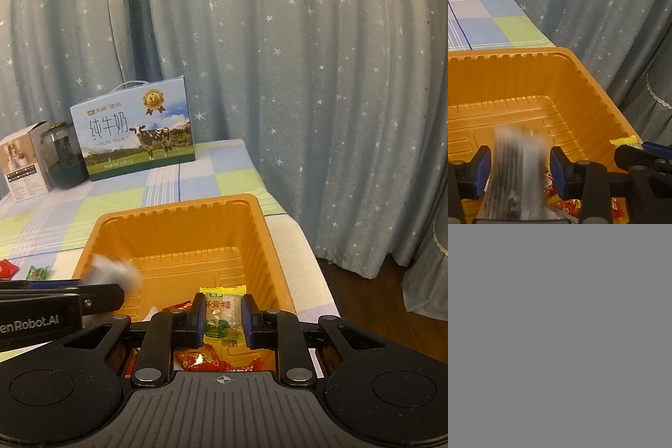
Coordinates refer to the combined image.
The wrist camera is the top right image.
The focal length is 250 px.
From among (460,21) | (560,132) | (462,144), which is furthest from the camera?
(460,21)

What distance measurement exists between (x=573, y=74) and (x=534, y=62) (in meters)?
0.054

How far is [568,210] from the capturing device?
23.0 centimetres

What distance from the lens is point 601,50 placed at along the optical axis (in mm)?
1171

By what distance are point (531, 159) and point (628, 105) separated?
1370 mm

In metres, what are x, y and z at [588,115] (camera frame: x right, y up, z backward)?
(0.036, -0.004, -0.315)

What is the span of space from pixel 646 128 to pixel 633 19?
59.6 centimetres

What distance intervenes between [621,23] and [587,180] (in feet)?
3.615

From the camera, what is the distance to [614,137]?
28.5cm

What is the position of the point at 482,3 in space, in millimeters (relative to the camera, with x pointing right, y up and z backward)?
(-171, 244, -512)

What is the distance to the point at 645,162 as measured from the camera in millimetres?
171

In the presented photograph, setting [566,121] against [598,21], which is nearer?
[566,121]

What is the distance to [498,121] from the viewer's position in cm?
30.6

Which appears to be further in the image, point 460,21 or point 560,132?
point 460,21

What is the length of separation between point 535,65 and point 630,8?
0.870 metres

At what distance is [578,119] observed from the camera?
327mm

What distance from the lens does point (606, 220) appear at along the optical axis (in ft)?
0.219

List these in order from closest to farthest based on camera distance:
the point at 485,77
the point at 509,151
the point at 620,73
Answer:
the point at 509,151, the point at 485,77, the point at 620,73

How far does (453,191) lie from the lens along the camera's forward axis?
76mm

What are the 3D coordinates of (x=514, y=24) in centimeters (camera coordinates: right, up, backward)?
(-8.9, 17.6, -48.1)

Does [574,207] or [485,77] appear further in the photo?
[485,77]

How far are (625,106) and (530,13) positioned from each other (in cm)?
89.0

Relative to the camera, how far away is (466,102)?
0.997ft
